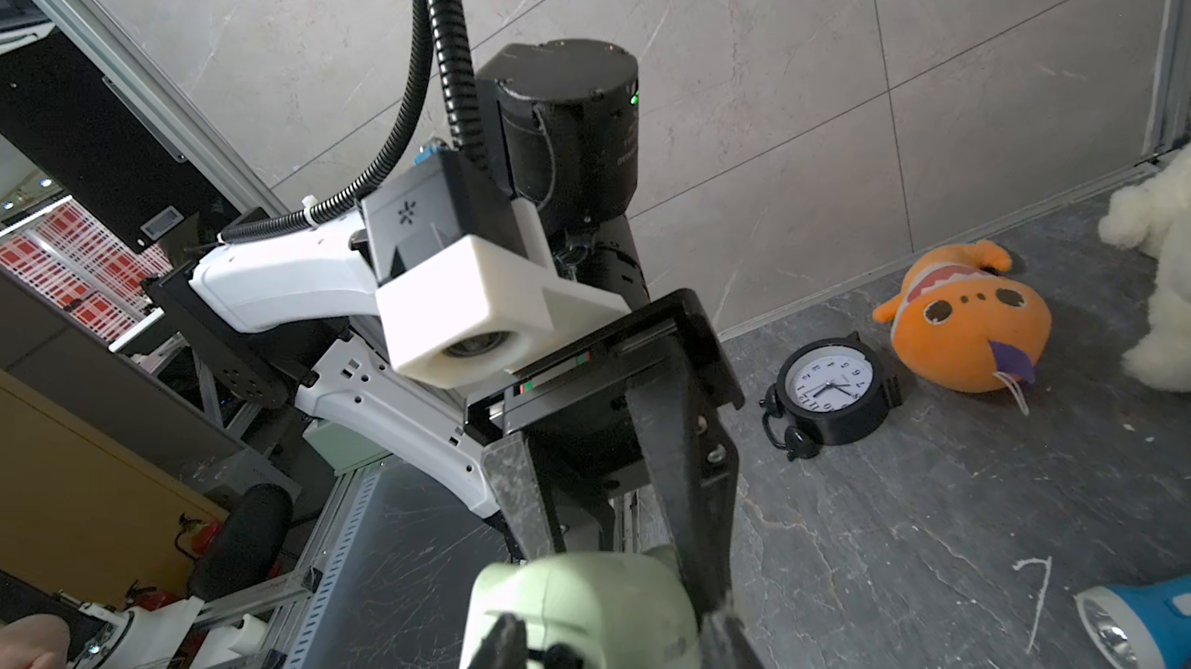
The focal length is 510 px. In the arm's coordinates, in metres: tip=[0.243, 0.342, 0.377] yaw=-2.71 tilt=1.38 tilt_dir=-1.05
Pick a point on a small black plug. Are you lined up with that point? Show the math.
Small black plug: at (562, 665)
Spot straight below the gripper: (629, 642)
Gap right in the picture ≈ -0.012 m
Gap up in the picture ≈ -0.004 m
Picture right, in the arm's axes = (cos(yaw), sin(yaw)) = (cos(-2.71), sin(-2.71)) = (-0.908, -0.418)
Picture up, in the arm's axes = (-sin(yaw), cos(yaw)) = (0.418, -0.908)
Move = gap right × picture right + gap up × picture up = -0.012 × (-0.908, -0.418) + (-0.004) × (0.418, -0.908) = (0.009, 0.009) m
Target = tip + move = (0.243, 0.342) + (0.009, 0.009) = (0.252, 0.351) m
Distance to move = √(0.009² + 0.009²) = 0.013 m
Lined up (within 0.02 m)? 0.013 < 0.02, so yes
